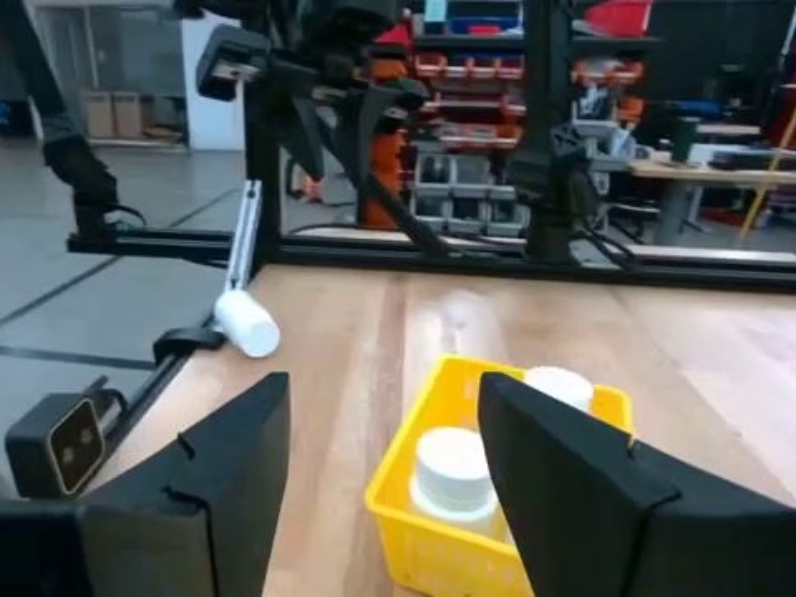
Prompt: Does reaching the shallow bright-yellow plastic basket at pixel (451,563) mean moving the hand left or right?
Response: Going by the photo, right.

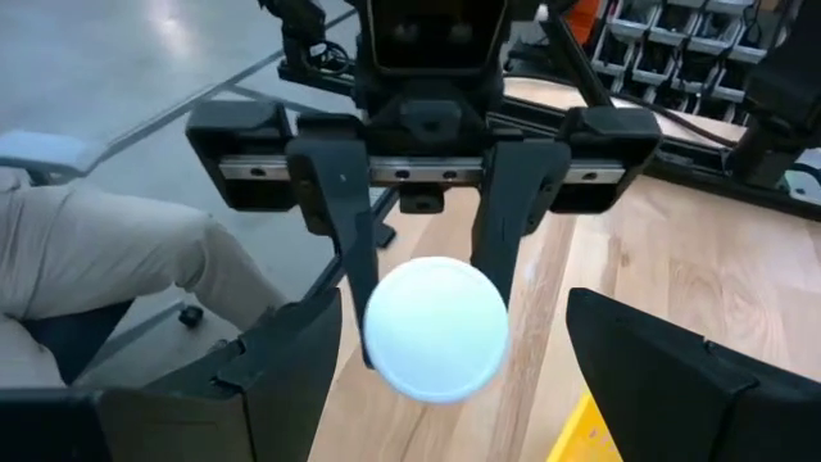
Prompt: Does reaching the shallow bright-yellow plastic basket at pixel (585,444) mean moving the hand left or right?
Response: Going by the photo, right.

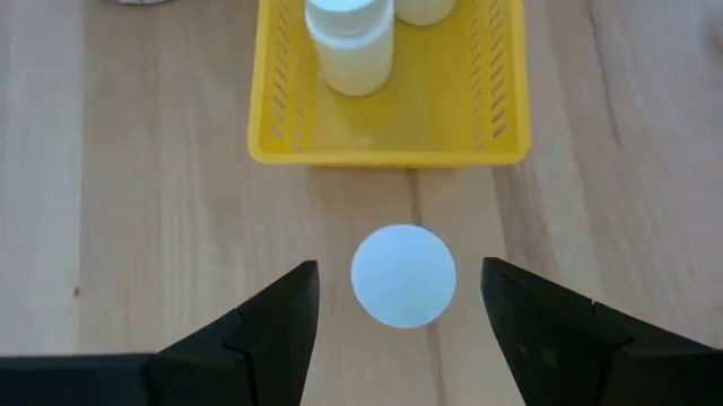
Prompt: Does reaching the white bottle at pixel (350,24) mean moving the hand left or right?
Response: Going by the photo, left.

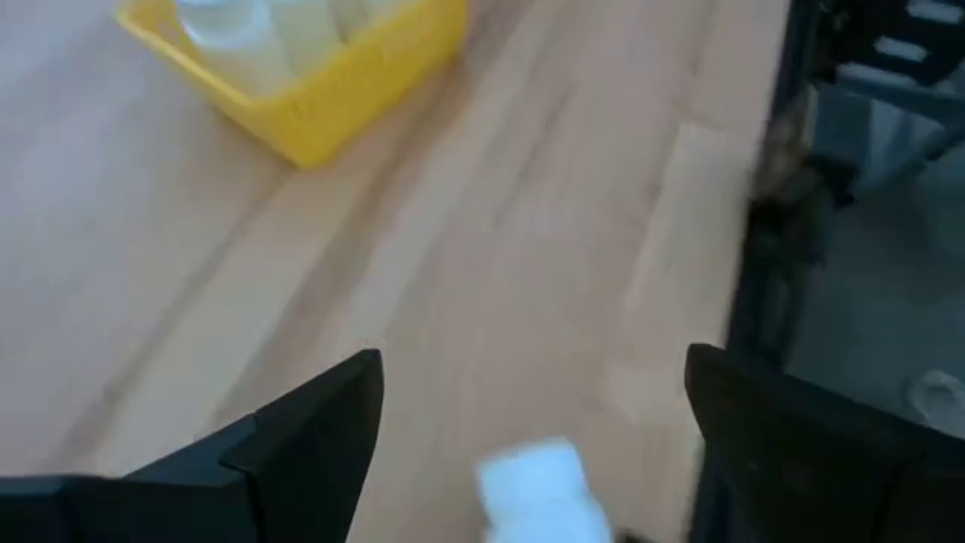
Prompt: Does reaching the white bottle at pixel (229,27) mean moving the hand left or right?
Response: Going by the photo, left.

